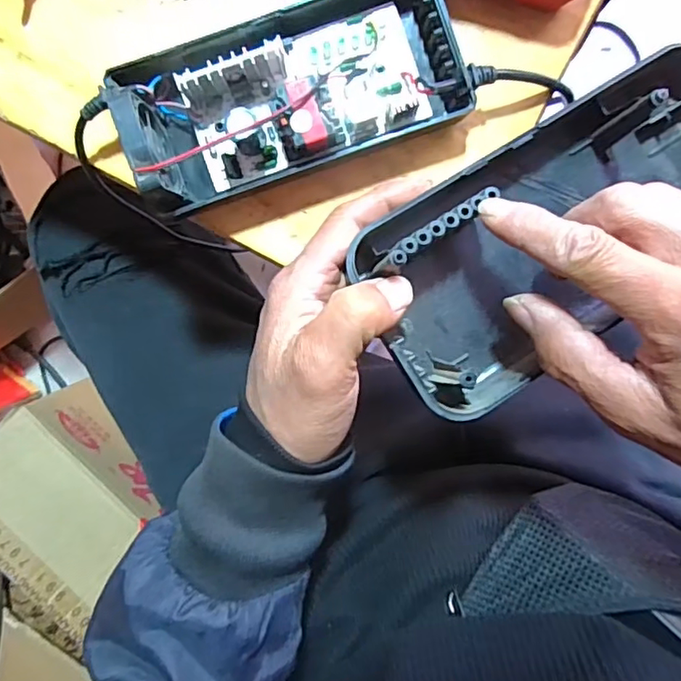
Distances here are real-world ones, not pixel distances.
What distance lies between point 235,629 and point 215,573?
0.025 m

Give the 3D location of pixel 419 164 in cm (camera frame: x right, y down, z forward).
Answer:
(4.5, -10.1, 31.9)

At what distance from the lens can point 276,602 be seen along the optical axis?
292 millimetres

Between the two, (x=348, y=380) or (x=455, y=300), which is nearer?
(x=348, y=380)

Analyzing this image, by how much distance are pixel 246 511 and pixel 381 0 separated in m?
0.270

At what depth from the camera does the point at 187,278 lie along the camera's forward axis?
43.3 cm

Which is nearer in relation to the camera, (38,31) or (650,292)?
(650,292)

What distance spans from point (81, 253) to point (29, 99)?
0.130 meters

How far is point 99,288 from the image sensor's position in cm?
43.0

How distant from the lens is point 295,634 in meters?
0.306

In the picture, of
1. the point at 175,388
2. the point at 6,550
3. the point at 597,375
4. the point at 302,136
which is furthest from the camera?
the point at 6,550

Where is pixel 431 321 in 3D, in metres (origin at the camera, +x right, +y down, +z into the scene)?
(0.047, -0.010, 0.294)

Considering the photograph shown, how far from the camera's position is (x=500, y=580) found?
35.1 cm

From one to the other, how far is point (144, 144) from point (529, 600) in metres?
0.321

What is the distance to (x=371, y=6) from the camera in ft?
0.966

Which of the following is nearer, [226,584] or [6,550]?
[226,584]

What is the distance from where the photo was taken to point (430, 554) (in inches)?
15.10

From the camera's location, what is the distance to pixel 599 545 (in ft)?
1.121

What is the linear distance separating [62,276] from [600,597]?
413 mm

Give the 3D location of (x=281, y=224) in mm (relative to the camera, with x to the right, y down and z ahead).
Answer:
(-35, -68, 328)

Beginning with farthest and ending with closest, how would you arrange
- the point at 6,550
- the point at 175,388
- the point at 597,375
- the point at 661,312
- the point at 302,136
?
the point at 6,550 → the point at 175,388 → the point at 302,136 → the point at 597,375 → the point at 661,312

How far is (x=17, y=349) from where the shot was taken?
0.892 m

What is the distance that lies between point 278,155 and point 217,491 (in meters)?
0.176
